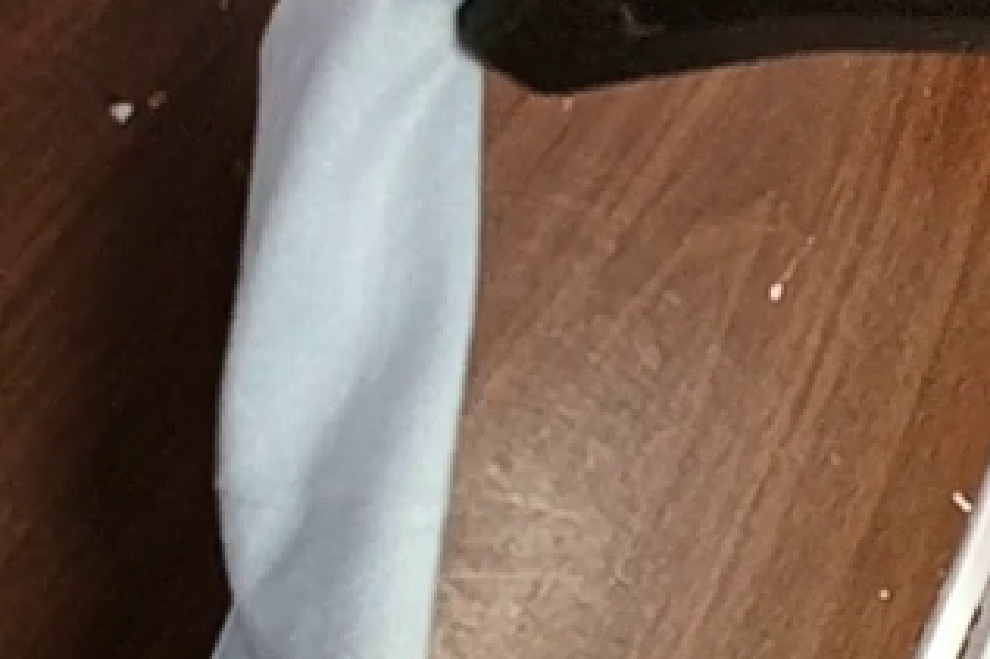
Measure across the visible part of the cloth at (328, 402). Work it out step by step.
Real span ≈ 2.4 cm
Endpoints: (222, 390), (457, 418)
Span in pixels = √((457 - 222)² + (418 - 390)²) = 237 px
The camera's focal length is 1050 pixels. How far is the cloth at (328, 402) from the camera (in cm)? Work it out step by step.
Distance = focal length × real span / span in pixels = 1050 × 2.4 / 237 = 10.6 cm
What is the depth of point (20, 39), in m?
0.15
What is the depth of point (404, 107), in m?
0.10
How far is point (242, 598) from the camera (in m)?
0.11
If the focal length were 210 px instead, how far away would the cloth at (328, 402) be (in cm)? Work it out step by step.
Distance = focal length × real span / span in pixels = 210 × 2.4 / 237 = 2.1 cm
